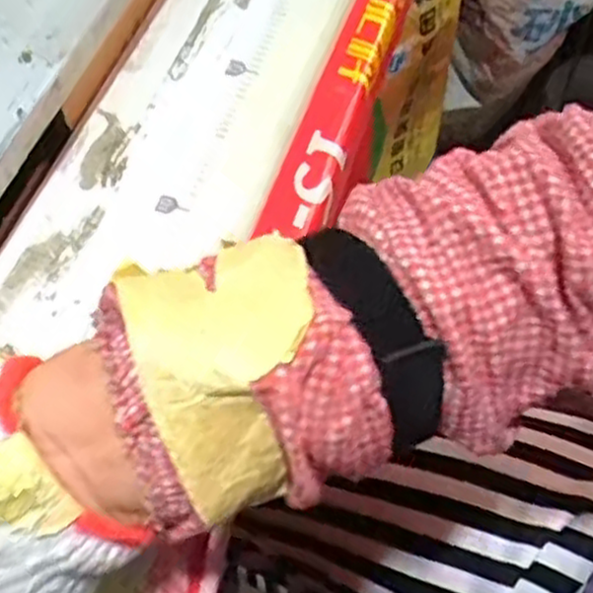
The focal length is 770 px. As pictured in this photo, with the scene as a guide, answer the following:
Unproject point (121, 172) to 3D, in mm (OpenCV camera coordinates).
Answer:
(-93, -66, 402)

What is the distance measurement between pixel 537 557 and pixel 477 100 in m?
0.848

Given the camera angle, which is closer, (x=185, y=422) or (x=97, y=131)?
(x=185, y=422)

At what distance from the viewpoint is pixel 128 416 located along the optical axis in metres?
0.222

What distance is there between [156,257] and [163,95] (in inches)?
4.35

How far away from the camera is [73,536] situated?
216 mm

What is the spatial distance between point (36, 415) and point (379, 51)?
0.311m

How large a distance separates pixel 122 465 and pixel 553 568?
25.9cm

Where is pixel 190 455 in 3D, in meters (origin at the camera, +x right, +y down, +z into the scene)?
(-0.030, 0.045, 0.223)

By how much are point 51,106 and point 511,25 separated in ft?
2.334

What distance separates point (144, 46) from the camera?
1.471 feet

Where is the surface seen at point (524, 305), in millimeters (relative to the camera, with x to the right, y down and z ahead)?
(71, 2, 246)

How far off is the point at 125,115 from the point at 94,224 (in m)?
0.074

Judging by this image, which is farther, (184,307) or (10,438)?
(184,307)

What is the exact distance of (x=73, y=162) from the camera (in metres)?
0.408

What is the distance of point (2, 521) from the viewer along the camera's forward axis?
0.211m

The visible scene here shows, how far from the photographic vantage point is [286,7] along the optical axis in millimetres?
458

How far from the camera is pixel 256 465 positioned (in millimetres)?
231

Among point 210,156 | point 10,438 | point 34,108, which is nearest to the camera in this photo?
point 10,438

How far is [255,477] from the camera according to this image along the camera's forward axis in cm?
23.2

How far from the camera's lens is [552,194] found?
9.64 inches

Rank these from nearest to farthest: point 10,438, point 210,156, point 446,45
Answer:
point 10,438, point 210,156, point 446,45

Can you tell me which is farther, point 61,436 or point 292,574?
point 292,574
